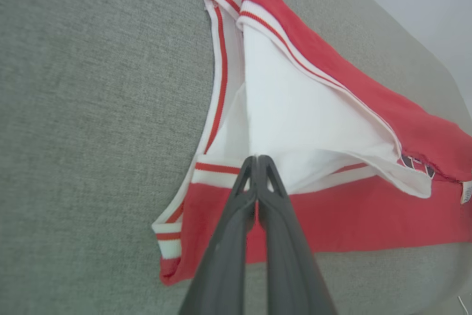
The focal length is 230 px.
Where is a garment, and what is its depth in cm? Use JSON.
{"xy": [402, 197], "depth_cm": 22.5}
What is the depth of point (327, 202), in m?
0.172
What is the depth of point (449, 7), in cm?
54.7
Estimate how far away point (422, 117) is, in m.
0.254
